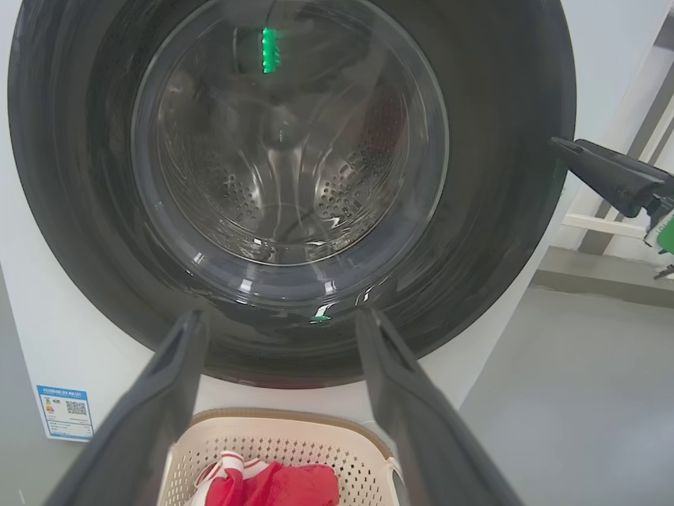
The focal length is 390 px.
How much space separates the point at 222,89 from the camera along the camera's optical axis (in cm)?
34.7

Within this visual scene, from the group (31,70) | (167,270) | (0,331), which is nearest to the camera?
(31,70)

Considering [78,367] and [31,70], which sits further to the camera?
[78,367]

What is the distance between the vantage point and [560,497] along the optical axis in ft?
2.170

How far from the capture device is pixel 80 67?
0.908ft

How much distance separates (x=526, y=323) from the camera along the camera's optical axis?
1.187 metres

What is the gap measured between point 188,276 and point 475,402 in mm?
673

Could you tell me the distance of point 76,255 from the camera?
0.341 metres

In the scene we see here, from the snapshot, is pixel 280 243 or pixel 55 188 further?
pixel 280 243

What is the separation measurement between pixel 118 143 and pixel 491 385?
87.4 centimetres

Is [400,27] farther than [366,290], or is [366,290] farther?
[366,290]

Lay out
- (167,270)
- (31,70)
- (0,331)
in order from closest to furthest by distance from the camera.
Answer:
1. (31,70)
2. (167,270)
3. (0,331)

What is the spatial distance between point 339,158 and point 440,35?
0.453ft

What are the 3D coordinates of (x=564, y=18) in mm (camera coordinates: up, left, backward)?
(170, -164, -298)

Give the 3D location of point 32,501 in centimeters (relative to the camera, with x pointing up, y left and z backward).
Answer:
(-33.3, 40.3, -44.3)

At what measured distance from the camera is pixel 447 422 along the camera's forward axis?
0.067 metres

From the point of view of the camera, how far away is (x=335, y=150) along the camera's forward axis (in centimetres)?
39.4

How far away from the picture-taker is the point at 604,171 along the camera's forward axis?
0.270 m

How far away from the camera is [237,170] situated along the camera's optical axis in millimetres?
397

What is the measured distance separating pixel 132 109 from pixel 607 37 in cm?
41.5

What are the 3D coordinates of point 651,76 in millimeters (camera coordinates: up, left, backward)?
(558, -989, -1324)

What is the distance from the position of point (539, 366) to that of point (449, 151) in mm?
840

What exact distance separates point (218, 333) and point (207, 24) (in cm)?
29.6
